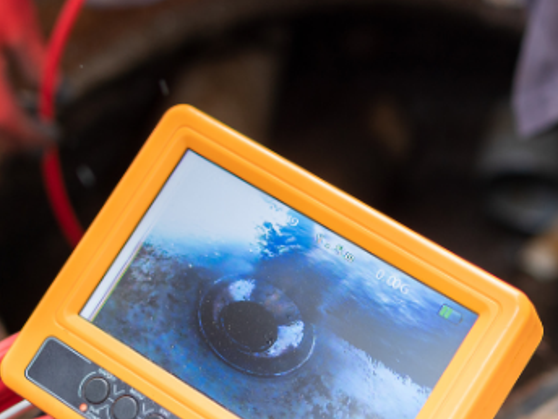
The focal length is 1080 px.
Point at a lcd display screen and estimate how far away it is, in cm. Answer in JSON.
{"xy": [279, 320], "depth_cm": 52.0}
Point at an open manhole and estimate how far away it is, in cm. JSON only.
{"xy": [323, 120], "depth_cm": 118.3}
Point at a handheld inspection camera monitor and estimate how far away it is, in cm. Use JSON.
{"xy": [265, 369], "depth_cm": 51.6}
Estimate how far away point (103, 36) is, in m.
0.993
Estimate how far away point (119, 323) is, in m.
0.532
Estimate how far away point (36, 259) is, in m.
1.024
